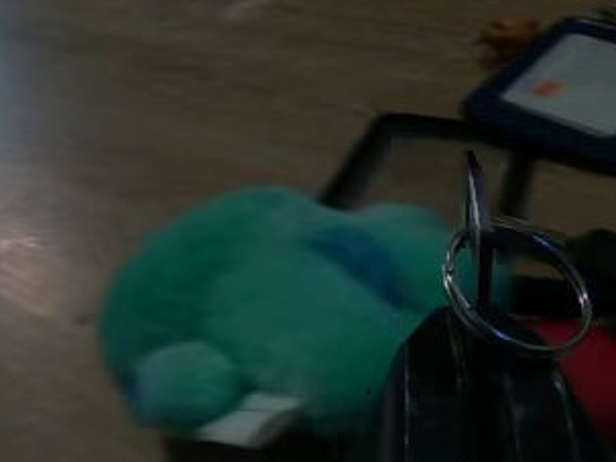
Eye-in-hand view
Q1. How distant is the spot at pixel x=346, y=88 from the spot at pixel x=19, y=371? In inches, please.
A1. Roughly 7.5 inches

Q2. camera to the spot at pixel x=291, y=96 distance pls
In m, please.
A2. Roughly 0.368 meters

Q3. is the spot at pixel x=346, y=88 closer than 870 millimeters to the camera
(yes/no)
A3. Yes

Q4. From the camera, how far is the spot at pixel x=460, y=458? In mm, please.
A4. Roughly 74 millimeters

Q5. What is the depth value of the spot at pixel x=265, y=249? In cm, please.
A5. Roughly 18.0 centimeters

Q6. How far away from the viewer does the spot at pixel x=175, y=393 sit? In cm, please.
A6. Roughly 16.5 centimeters

